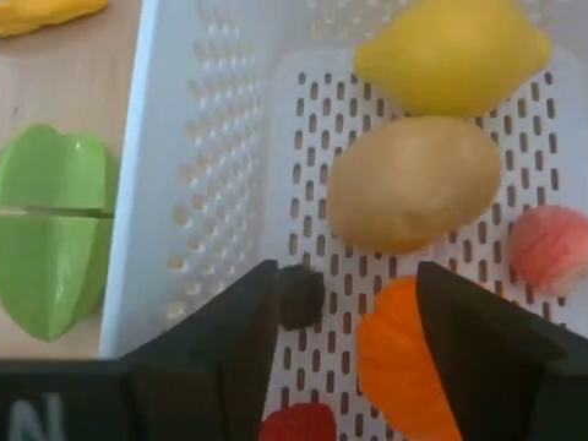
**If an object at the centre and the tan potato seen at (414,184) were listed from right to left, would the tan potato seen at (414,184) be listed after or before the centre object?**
Before

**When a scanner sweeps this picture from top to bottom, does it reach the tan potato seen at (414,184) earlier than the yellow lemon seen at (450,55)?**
No

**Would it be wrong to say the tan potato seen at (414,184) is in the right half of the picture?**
No

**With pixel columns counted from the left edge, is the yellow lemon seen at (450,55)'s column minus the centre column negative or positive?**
Positive

